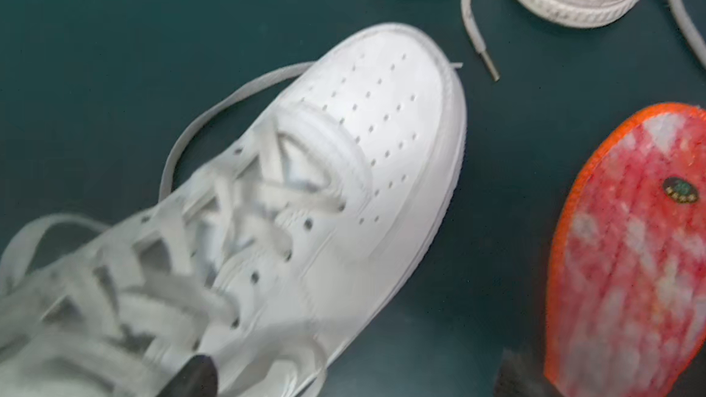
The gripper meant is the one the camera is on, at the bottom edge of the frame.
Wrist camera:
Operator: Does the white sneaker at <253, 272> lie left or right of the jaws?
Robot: left
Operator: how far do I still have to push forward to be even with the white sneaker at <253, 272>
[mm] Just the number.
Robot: 48
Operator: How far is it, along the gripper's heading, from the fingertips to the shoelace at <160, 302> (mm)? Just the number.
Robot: 31
